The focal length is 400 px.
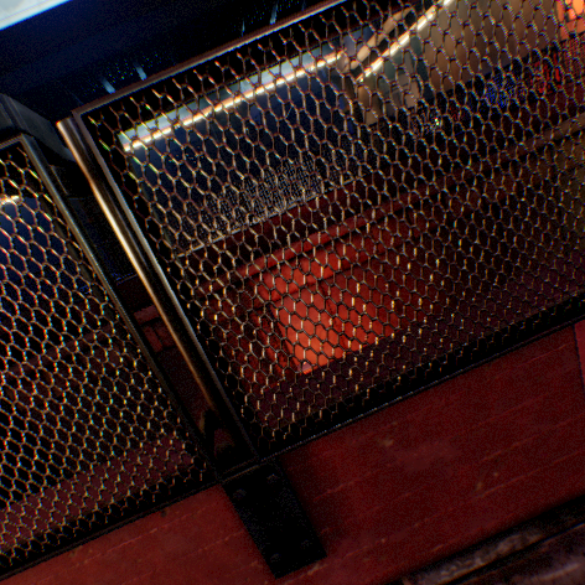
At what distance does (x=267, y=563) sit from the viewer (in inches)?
65.5

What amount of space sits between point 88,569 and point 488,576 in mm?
1736

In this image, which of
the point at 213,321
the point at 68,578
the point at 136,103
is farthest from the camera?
the point at 213,321

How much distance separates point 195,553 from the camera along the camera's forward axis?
1593 mm

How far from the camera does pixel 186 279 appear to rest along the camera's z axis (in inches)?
47.3

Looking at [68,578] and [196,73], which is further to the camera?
[68,578]

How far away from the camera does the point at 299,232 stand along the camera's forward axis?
12.2 m

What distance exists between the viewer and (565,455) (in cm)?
181

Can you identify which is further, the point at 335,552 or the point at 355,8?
the point at 335,552

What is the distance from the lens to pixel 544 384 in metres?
1.71

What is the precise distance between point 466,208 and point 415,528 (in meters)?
12.6

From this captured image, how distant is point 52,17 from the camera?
35.4ft

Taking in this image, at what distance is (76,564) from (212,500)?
622 millimetres

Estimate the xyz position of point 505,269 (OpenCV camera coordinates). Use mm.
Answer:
(7024, -669, 13481)

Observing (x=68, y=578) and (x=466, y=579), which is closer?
(x=68, y=578)

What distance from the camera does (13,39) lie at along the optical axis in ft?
35.7

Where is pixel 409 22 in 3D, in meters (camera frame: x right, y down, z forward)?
(6.09, -13.95, 22.49)

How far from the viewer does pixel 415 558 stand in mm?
1799

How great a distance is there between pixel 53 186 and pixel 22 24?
12942 millimetres

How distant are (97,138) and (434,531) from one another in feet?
6.75

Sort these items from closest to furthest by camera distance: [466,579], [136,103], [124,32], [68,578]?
[136,103], [68,578], [466,579], [124,32]

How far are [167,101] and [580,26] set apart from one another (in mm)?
26935

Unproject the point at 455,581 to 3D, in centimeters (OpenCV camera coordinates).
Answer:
(74, 132, 170)
